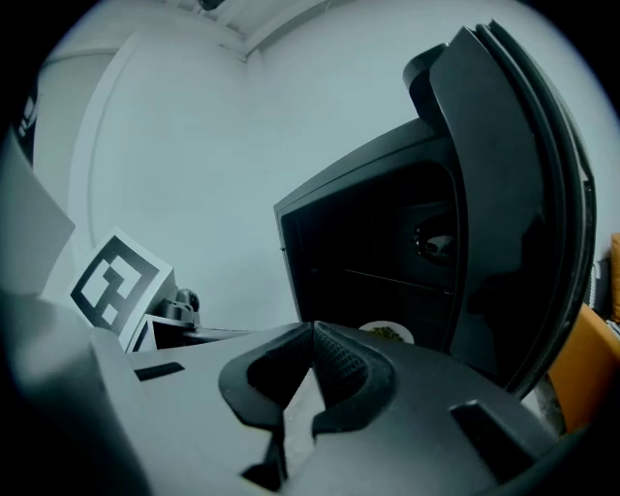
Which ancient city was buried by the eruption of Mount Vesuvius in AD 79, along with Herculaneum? Pompeii
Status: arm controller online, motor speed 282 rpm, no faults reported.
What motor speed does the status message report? 282 rpm
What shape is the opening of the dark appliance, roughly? Roughly rectangular
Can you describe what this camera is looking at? A fisheye view over a grey gripper shows a dark, box-like appliance with its door swung open, set against pale walls. A white dish with something green on it is just beyond the gripper, and a black-and-white square marker stands on the left. Something orange is visible at the right edge.
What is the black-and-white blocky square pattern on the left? A fiducial marker
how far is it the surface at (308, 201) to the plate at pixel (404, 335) 39.0 centimetres
